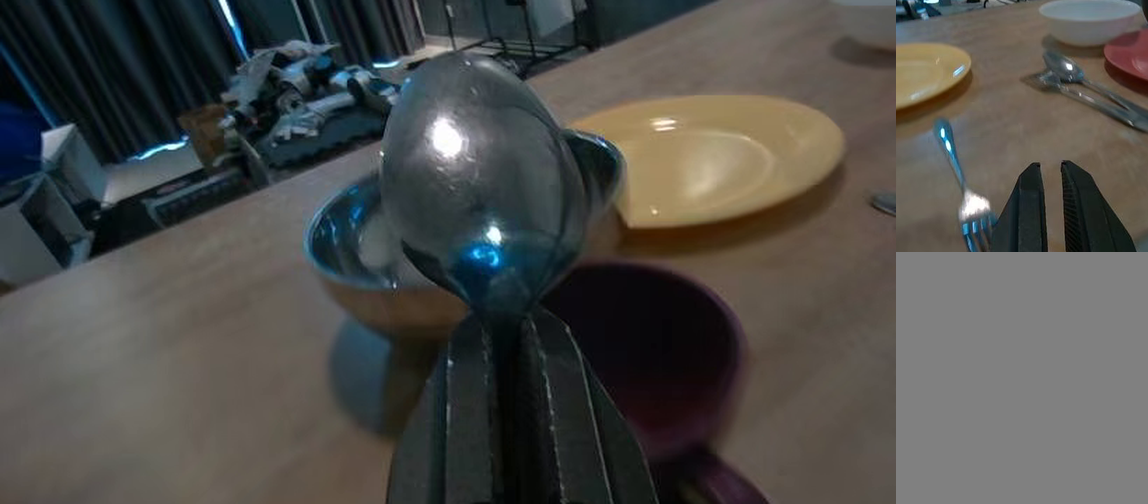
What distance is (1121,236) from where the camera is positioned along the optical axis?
0.241 ft

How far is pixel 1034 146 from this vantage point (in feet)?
0.865

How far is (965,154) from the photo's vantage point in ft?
0.847

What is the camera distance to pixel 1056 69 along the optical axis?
14.92 inches

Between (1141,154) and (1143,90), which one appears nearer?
(1141,154)

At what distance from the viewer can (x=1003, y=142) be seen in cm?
27.0

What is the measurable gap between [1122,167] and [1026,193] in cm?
17.0

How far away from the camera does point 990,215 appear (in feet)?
0.660

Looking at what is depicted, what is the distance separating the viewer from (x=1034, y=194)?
8.4 centimetres

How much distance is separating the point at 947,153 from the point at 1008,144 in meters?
0.056

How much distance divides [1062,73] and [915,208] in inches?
9.35

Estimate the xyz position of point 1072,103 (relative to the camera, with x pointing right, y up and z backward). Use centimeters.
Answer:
(5.4, 2.5, -32.0)

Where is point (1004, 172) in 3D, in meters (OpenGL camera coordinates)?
(-0.014, -0.037, -0.237)

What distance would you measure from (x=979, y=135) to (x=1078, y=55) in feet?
0.733

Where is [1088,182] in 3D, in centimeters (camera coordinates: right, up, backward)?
(2.1, -1.8, -9.1)

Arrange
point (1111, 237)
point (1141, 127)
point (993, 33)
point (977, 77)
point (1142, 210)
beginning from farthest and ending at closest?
1. point (993, 33)
2. point (977, 77)
3. point (1141, 127)
4. point (1142, 210)
5. point (1111, 237)

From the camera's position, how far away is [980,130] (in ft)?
0.949

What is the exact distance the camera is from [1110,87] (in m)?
0.343

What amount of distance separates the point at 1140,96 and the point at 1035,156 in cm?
14.9

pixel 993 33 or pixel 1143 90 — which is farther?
pixel 993 33

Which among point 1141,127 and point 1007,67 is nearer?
point 1141,127

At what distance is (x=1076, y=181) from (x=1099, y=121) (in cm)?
20.6

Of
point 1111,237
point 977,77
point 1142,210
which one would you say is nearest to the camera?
point 1111,237
